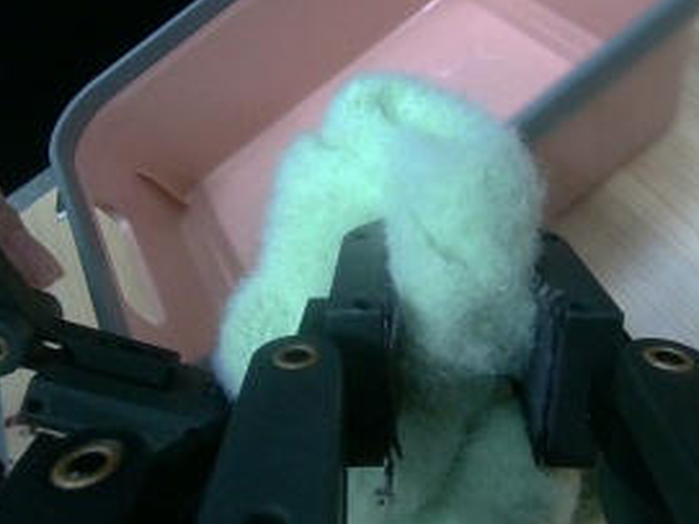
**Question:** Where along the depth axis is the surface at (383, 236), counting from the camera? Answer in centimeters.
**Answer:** It's 8.9cm away.

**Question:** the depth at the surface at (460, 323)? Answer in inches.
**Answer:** Roughly 3.1in from the viewpoint.

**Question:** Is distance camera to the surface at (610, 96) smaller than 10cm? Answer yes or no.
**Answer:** No

